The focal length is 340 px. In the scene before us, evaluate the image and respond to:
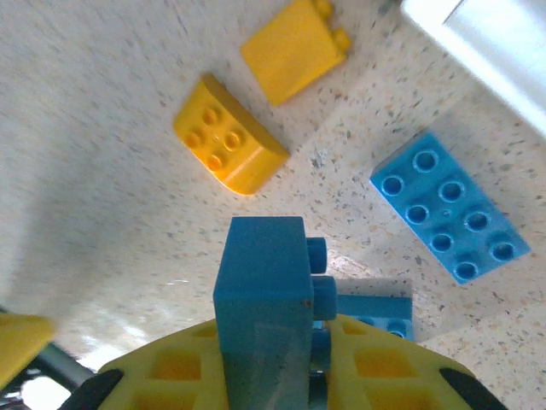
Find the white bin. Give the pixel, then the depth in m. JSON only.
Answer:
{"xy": [485, 51], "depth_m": 0.103}

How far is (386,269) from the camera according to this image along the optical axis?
7.04 inches

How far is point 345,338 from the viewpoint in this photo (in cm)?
7.4

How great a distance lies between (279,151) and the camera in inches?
6.74

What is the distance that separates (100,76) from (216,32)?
0.09 metres

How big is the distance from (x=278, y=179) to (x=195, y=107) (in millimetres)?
57

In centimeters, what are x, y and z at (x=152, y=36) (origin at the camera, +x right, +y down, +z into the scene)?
(-6.8, -9.5, 18.3)

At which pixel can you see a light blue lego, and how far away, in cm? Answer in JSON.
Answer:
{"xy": [260, 282], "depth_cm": 6.5}

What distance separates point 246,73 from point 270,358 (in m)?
0.14

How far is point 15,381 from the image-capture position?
1.193 feet

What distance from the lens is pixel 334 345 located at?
7.1 cm

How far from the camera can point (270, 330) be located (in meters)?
0.07

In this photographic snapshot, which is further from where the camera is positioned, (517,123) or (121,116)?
(121,116)

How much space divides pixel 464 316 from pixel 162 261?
192mm

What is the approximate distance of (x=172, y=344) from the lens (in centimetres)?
7.2

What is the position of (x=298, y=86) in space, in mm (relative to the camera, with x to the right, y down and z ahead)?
(11, -54, 149)

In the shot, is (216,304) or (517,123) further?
(517,123)

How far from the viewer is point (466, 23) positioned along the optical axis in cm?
10.1

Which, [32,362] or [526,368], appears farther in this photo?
[32,362]
